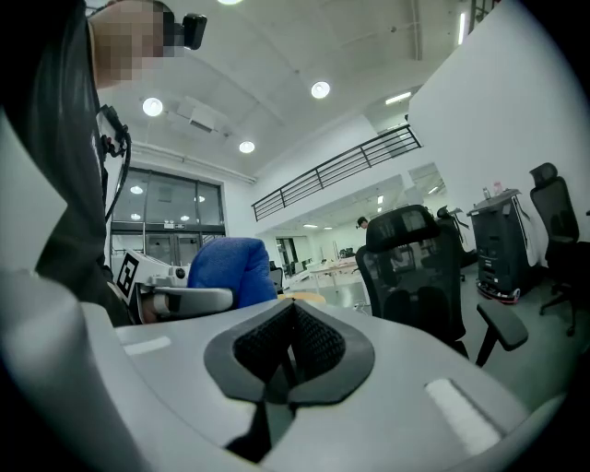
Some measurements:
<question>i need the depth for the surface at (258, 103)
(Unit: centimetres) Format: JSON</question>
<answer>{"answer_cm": 320}</answer>
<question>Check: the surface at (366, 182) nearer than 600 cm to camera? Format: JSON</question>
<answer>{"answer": true}</answer>
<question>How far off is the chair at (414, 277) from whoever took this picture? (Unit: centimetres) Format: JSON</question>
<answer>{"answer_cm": 52}</answer>
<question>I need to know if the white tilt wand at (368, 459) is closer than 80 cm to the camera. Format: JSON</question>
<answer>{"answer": null}</answer>
